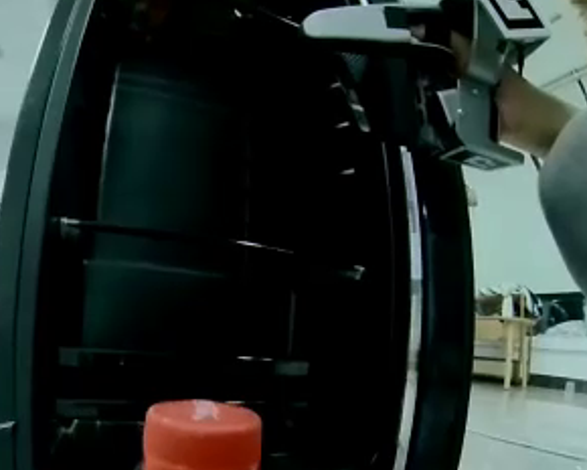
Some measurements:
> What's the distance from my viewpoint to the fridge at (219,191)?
582 mm
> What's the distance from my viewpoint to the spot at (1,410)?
119 mm
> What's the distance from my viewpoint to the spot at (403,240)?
338 mm
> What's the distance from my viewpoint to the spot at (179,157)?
560 mm
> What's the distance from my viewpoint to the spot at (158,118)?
561 mm
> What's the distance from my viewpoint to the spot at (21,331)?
146 mm
